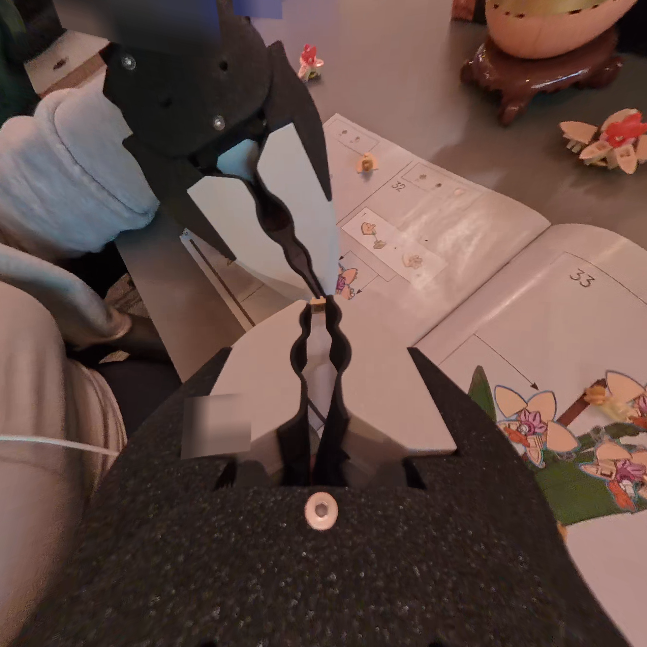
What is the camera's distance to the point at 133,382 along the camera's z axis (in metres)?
0.275

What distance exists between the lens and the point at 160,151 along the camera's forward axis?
0.421 ft

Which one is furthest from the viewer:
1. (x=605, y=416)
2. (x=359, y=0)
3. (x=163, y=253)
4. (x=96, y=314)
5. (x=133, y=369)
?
(x=359, y=0)

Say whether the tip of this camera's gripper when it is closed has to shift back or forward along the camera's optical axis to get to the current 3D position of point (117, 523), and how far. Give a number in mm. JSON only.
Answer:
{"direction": "back", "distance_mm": 93}

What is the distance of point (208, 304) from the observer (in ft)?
0.656

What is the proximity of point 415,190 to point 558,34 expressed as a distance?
0.101 meters

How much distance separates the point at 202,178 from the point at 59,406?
19.0 cm

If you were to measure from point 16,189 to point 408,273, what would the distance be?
0.914ft

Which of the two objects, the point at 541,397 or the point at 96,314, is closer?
the point at 541,397

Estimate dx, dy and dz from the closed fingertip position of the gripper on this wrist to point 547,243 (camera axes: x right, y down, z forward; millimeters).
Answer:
(126, -34, 8)

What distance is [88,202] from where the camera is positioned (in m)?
0.203

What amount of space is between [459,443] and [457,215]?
156 mm

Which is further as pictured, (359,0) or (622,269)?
(359,0)

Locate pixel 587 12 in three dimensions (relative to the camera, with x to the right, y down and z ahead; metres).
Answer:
(0.134, -0.158, 0.138)

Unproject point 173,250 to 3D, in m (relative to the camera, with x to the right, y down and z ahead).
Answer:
(-0.128, -0.062, 0.232)

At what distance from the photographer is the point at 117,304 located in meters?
0.672

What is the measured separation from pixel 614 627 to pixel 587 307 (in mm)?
138

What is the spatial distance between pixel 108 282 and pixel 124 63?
0.931 feet

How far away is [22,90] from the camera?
530mm

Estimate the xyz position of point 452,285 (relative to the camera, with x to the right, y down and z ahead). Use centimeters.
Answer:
(7.5, -2.2, 15.7)

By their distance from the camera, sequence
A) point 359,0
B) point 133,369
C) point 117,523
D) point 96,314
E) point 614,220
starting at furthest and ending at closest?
point 359,0, point 133,369, point 96,314, point 614,220, point 117,523

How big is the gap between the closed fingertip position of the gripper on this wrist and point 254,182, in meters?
0.086

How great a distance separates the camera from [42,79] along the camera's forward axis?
0.473 m

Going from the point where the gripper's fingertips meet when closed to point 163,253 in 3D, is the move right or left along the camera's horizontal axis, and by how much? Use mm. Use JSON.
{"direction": "left", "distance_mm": 137}

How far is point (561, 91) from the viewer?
18.9 centimetres

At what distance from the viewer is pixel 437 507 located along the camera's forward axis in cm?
5.0
